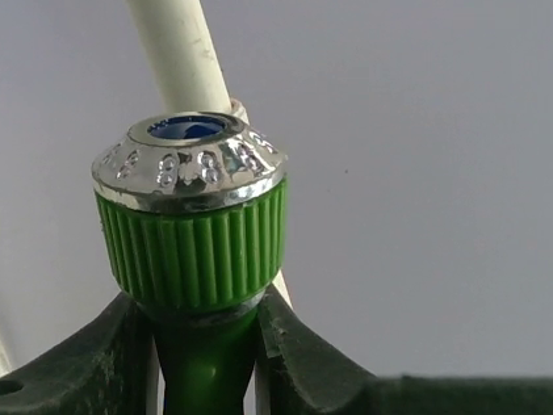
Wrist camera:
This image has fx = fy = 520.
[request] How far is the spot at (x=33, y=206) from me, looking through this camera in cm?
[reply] 63.4
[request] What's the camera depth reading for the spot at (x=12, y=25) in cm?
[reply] 60.1
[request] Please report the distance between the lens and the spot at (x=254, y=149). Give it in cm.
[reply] 10.1
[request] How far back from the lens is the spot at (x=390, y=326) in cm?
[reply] 67.0
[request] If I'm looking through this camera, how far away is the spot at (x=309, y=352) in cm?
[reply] 8.8
